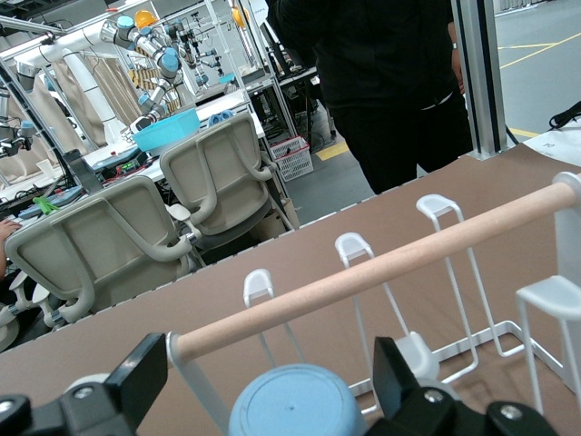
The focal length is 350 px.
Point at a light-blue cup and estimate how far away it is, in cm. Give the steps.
Position in the image: (296, 405)
Edge pixels: (236, 399), (355, 399)
Size in pixels = 355 - 236 = 119 px
Real size ≈ 5.2 cm
Distance = focal length * real size / size in pixels = 350 * 5.2 / 119 = 15.3 cm
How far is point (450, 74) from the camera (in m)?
0.987
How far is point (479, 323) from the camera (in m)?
0.323
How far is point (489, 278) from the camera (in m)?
0.366
